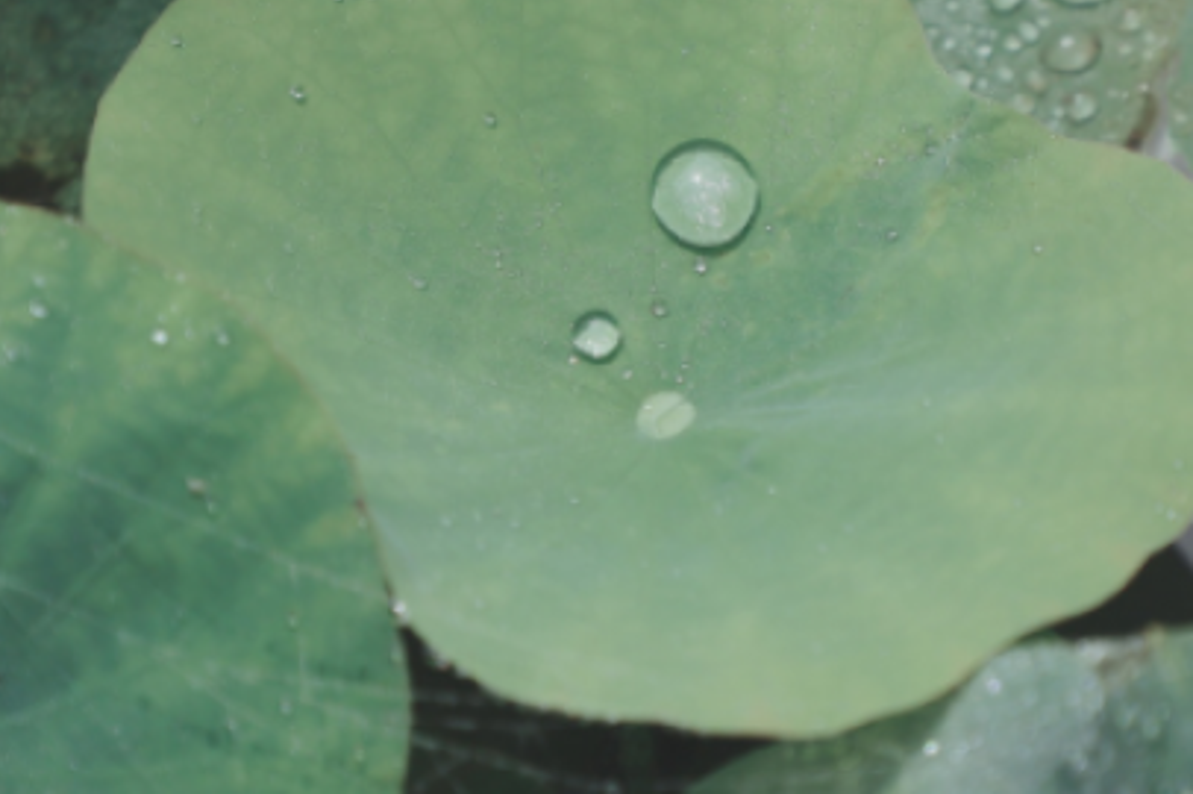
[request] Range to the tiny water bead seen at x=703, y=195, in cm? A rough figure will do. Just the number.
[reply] 22
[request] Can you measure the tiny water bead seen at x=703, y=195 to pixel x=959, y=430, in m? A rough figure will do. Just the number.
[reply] 0.04
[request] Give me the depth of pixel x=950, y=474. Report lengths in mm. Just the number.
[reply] 200
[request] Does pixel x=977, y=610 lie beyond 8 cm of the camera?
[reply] yes
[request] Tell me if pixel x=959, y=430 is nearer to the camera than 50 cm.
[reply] yes
